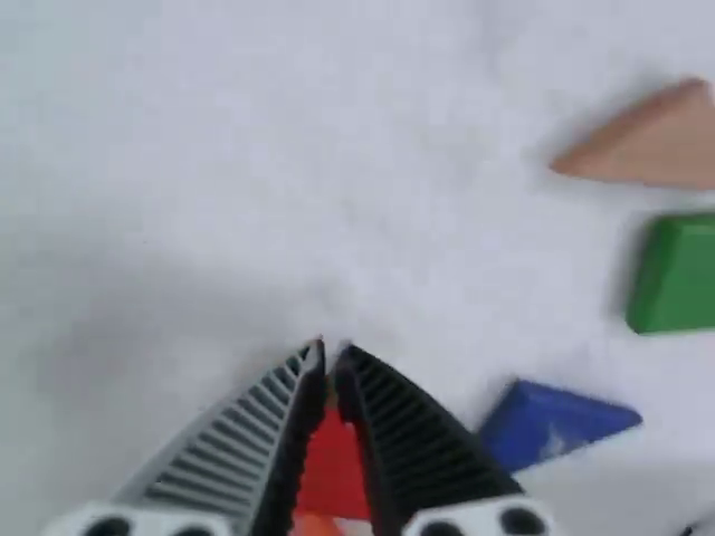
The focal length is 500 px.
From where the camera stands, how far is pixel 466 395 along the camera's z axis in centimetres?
15.8

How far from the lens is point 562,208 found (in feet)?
0.428

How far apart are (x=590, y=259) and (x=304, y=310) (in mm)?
80

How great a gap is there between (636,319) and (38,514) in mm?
191

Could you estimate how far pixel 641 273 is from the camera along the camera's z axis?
0.144m

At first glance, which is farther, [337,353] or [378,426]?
[337,353]

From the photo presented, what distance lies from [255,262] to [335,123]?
0.130ft

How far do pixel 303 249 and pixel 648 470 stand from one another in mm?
162

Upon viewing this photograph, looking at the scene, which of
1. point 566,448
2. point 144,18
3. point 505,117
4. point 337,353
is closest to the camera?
point 144,18

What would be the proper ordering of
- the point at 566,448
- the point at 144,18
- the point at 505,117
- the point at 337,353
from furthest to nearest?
1. the point at 566,448
2. the point at 337,353
3. the point at 505,117
4. the point at 144,18

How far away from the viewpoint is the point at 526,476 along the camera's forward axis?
0.180m

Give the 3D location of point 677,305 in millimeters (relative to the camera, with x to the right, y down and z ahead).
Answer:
(90, 11, 143)

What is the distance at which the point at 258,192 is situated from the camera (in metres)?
0.114

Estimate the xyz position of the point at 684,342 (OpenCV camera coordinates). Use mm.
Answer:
(104, 24, 162)

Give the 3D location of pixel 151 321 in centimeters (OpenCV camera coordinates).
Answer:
(-5.2, 1.3, 12.8)

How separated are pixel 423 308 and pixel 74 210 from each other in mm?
88

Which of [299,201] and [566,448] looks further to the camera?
[566,448]

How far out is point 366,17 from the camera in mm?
99

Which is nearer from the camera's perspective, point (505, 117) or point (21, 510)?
point (505, 117)

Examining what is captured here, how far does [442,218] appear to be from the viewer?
0.126 m

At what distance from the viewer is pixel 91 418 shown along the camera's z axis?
14.1cm

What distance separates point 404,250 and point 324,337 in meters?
0.033

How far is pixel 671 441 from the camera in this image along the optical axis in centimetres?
18.5
